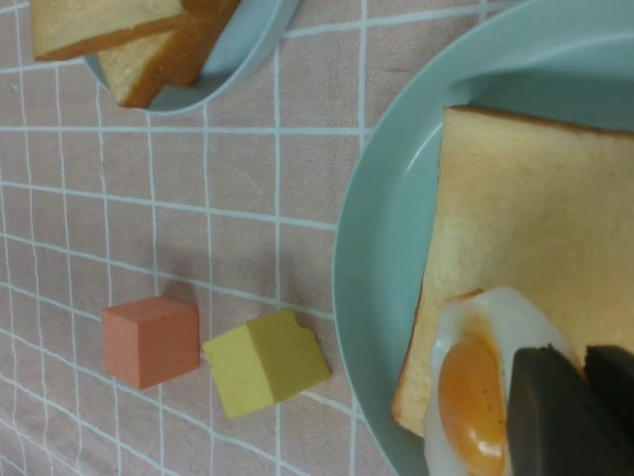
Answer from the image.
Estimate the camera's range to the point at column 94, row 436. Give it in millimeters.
about 415 millimeters
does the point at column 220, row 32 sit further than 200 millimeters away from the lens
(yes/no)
yes
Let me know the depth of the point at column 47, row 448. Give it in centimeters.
about 46.3 centimeters
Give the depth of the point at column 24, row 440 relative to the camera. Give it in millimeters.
about 493 millimeters
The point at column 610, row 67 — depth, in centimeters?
about 17.5 centimeters
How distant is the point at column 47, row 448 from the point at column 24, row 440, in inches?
about 1.7 inches
